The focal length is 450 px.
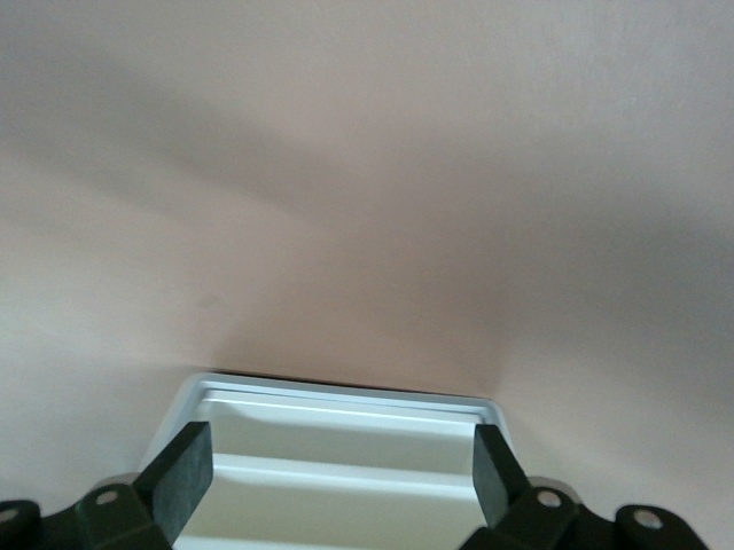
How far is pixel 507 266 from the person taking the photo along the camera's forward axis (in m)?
0.34

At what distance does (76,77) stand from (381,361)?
0.31 metres

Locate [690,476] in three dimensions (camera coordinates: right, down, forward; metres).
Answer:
(0.338, 0.207, 0.465)

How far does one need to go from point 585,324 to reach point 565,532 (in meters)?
0.31

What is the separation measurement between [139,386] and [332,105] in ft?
1.08

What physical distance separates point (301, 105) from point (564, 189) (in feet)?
0.61

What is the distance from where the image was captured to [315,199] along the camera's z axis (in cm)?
31.9

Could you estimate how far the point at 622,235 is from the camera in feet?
1.06

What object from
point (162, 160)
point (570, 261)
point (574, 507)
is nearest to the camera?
point (574, 507)

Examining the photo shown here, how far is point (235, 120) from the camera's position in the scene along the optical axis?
29.3 cm

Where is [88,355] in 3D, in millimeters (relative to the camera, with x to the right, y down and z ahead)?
(-263, 71, 412)

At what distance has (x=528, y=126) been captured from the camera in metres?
0.29

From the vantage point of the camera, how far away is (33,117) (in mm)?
297

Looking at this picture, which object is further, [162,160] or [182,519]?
[162,160]

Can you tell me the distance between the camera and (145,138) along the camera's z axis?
30.1cm

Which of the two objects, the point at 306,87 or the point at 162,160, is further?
the point at 162,160

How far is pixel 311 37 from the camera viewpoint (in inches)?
10.41
